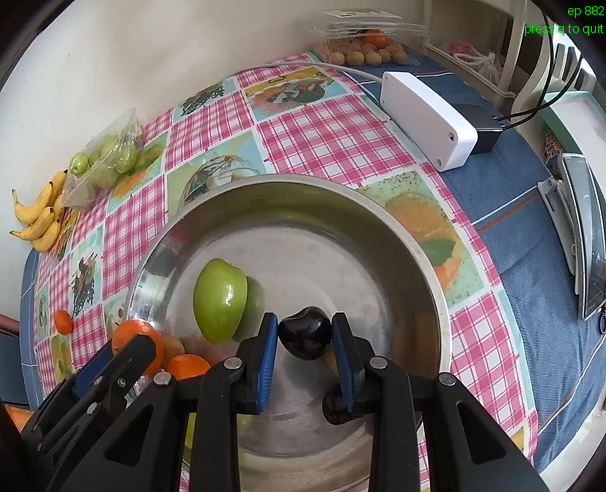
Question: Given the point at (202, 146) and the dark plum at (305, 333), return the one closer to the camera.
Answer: The dark plum at (305, 333) is closer to the camera.

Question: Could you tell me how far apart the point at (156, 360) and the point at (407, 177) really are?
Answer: roughly 9.4 inches

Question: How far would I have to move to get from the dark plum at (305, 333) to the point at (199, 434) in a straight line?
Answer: I get 2.9 inches.

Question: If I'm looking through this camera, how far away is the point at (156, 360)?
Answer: The point at (156, 360) sits about 4.8 inches away.

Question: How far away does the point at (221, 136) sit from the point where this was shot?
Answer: I'd say 9.2 inches.

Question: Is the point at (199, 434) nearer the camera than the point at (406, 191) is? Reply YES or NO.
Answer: YES

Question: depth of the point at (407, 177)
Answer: Close to 6.9 inches.

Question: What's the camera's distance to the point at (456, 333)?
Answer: About 5.1 inches.

